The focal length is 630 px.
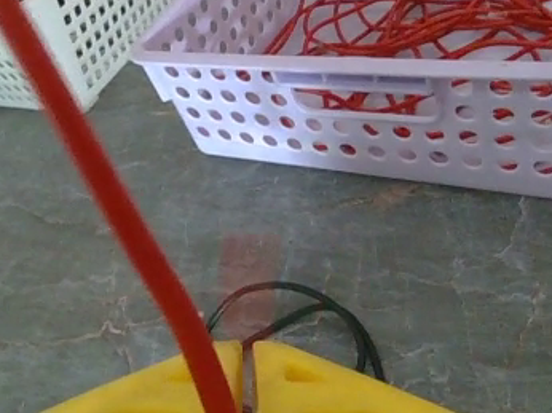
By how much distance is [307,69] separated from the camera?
10.28 inches

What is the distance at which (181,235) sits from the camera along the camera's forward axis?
1.096 ft

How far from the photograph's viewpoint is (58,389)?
0.289 m

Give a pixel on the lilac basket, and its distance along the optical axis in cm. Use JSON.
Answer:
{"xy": [434, 126], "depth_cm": 27.0}

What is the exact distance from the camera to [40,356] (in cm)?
30.5

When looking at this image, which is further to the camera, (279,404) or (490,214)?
(490,214)

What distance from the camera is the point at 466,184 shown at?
29.5 centimetres

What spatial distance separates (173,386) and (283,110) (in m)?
0.237

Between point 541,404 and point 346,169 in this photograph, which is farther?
point 346,169

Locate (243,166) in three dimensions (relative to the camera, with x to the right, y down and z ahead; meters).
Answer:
(-0.019, -0.023, 0.357)

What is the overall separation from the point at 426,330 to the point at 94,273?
0.174m

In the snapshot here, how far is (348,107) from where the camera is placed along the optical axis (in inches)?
11.33

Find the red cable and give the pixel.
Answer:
(67, 129)

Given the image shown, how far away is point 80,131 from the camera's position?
2.35 inches

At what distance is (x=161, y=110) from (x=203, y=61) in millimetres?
137

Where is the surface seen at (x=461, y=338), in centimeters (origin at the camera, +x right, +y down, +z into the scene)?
(7.2, 5.1, 25.3)

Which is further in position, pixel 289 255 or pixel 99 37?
pixel 99 37

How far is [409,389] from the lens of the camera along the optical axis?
24.6 centimetres

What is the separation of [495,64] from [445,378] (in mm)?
119
